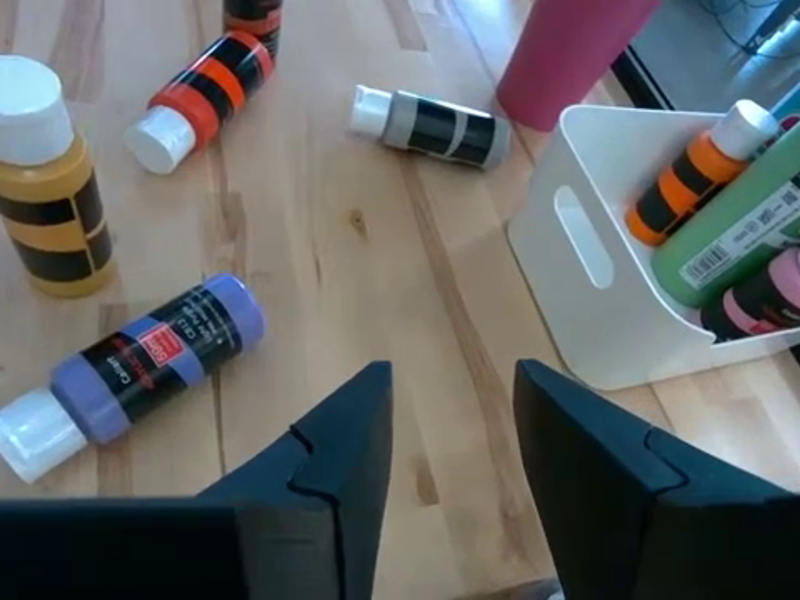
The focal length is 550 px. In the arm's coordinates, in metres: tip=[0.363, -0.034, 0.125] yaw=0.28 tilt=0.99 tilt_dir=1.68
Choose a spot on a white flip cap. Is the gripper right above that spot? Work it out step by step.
White flip cap: pixel (17, 110)
Going straight down, the gripper lands at: (354, 530)
Offset right in the picture ≈ -0.124 m
Offset up in the picture ≈ 0.088 m
Picture right, in the arm's axes = (cos(yaw), sin(yaw)) = (cos(0.28), sin(0.28)) = (0.961, 0.276)
Picture up, in the arm's axes = (-sin(yaw), cos(yaw)) = (-0.276, 0.961)
Move = offset right · picture right + offset up · picture up = -0.124 · (0.961, 0.276) + 0.088 · (-0.276, 0.961) = (-0.143, 0.050) m
New position = tip + move = (0.363, -0.034) + (-0.143, 0.050) = (0.220, 0.016) m
Distance to move = √((-0.143)² + 0.050²) = 0.151 m
Lined up (within 0.02 m)? 0.151 ≥ 0.02, so no
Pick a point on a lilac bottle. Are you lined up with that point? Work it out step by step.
Lilac bottle: pixel (134, 375)
Going straight down, the gripper lands at: (354, 530)
Offset right in the picture ≈ -0.088 m
Offset up in the picture ≈ 0.040 m
Picture right, in the arm's axes = (cos(yaw), sin(yaw)) = (cos(0.28), sin(0.28)) = (0.961, 0.276)
Picture up, in the arm's axes = (-sin(yaw), cos(yaw)) = (-0.276, 0.961)
Move = offset right · picture right + offset up · picture up = -0.088 · (0.961, 0.276) + 0.040 · (-0.276, 0.961) = (-0.096, 0.014) m
New position = tip + move = (0.363, -0.034) + (-0.096, 0.014) = (0.267, -0.020) m
Distance to move = √((-0.096)² + 0.014²) = 0.097 m
Lined up (within 0.02 m)? 0.097 ≥ 0.02, so no
